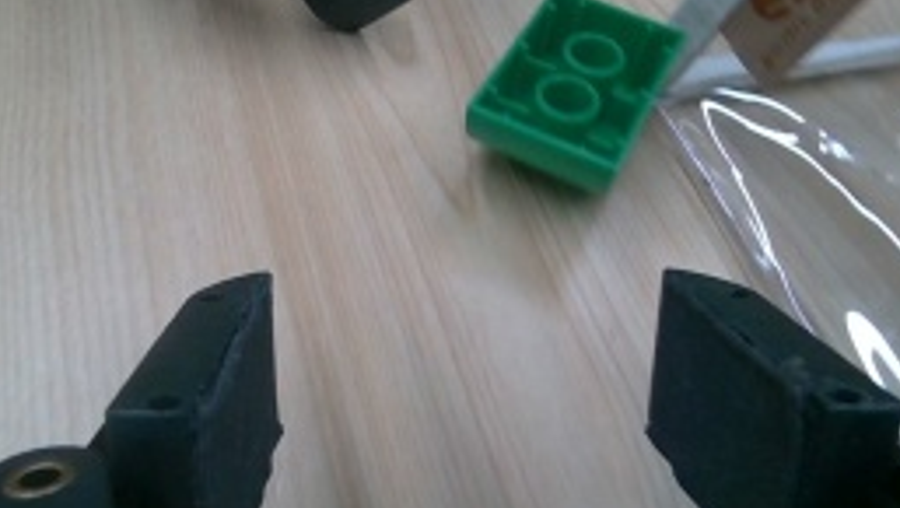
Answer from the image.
Q: Please work out how wide the green brick @ 565,99 is. Report lengths in cm.
A: 3.1
Q: In this picture, how far from the camera is the green brick @ 565,99 (cm)?
A: 15.9
